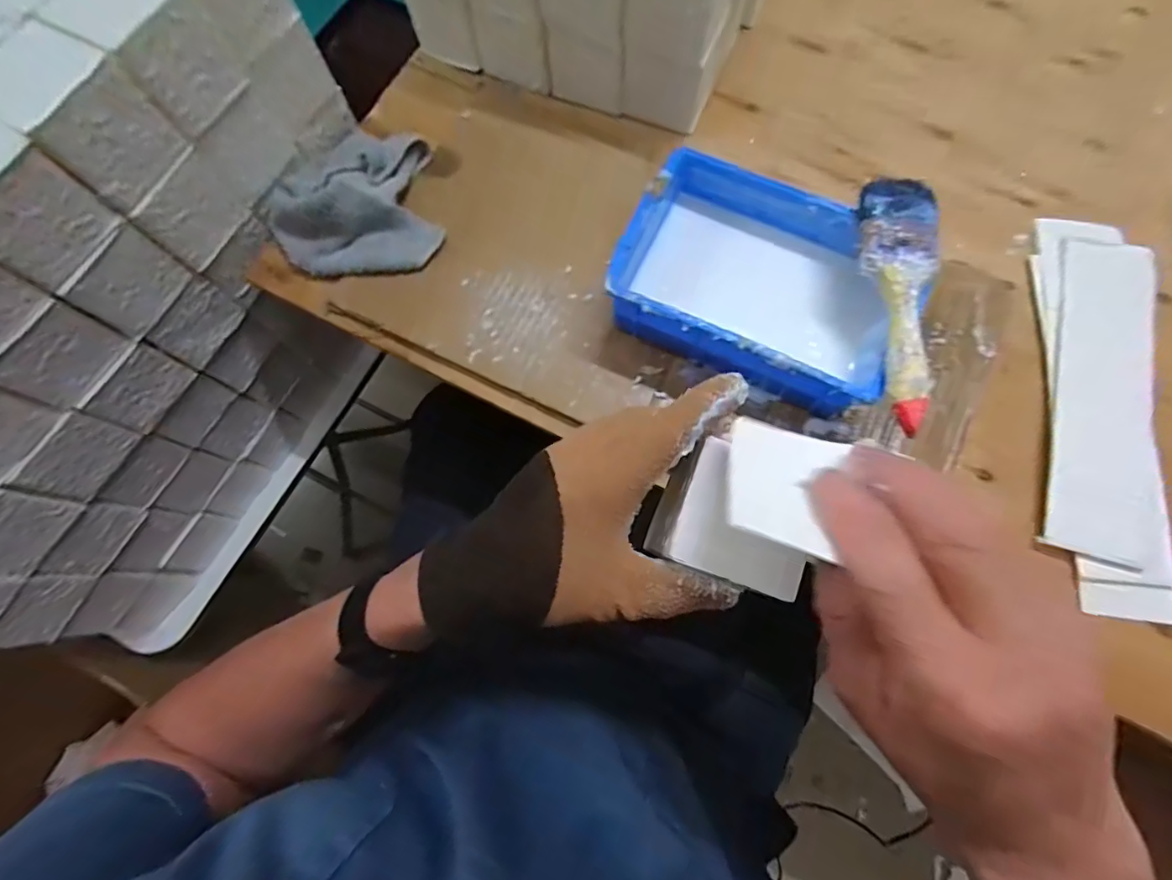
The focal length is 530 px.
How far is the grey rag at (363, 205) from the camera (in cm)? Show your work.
Edge pixels: (268, 228), (443, 229)
True size across the line of sight ≈ 14.8 cm
Size in the image = sqrt((443 - 268)^2 + (229 - 228)^2) = 175 px
Distance from the camera = focal length * true size / size in the image = 530 * 14.8 / 175 = 44.8 cm
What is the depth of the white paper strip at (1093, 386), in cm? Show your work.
Edge pixels: (1119, 243), (1102, 561)
True size across the line of sight ≈ 23.7 cm
Size in the image = sqrt((1119 - 1102)^2 + (561 - 243)^2) = 318 px
Distance from the camera = focal length * true size / size in the image = 530 * 23.7 / 318 = 39.5 cm
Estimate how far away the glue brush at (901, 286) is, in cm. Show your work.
Edge pixels: (908, 179), (908, 438)
True size across the line of sight ≈ 16.9 cm
Size in the image = 438 - 179 = 259 px
Distance from the camera = focal length * true size / size in the image = 530 * 16.9 / 259 = 34.6 cm
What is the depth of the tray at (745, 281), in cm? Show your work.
Edge pixels: (608, 262), (884, 381)
True size across the line of sight ≈ 22.6 cm
Size in the image = sqrt((884 - 608)^2 + (381 - 262)^2) = 301 px
Distance from the camera = focal length * true size / size in the image = 530 * 22.6 / 301 = 39.8 cm
